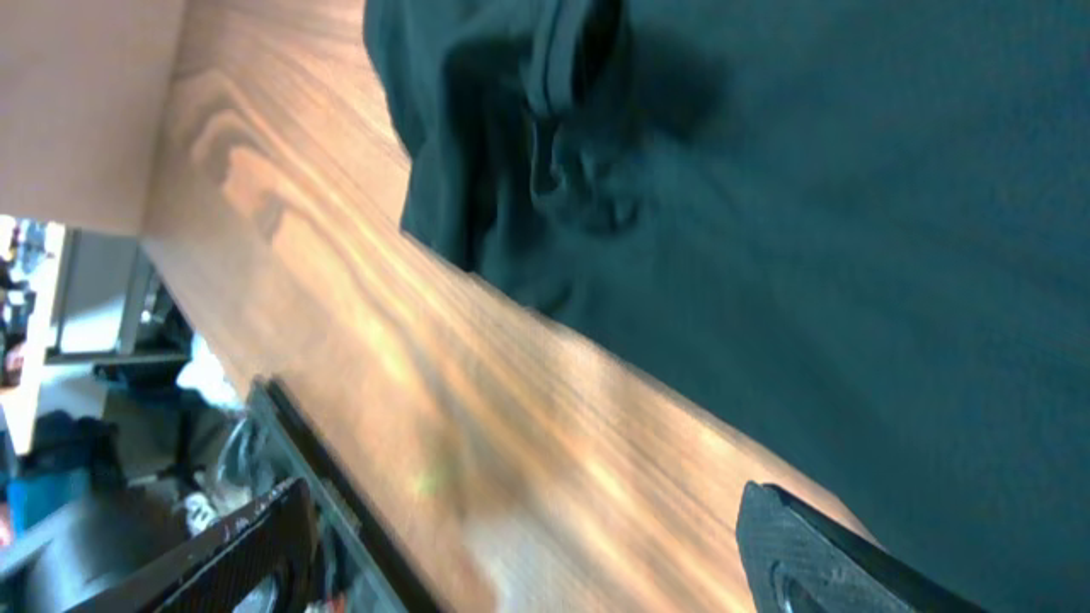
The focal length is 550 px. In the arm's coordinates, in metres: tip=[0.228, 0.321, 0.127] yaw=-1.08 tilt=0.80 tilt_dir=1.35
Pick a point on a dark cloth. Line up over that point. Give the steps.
Dark cloth: pixel (767, 184)
Where the gripper would land: (764, 419)
Gap right in the image ≈ 0.002 m
Gap up in the image ≈ 0.085 m
Image right, in the arm's axes = (cos(yaw), sin(yaw)) = (cos(-1.08), sin(-1.08)) = (0.471, -0.882)
Image up, in the arm's axes = (-sin(yaw), cos(yaw)) = (0.882, 0.471)
Move = gap right · image right + gap up · image up = 0.002 · (0.471, -0.882) + 0.085 · (0.882, 0.471) = (0.076, 0.038) m
New position = tip + move = (0.228, 0.321) + (0.076, 0.038) = (0.304, 0.359) m
Distance to move = √(0.076² + 0.038²) = 0.085 m
Lined up already (within 0.02 m)? 0.085 ≥ 0.02, so no
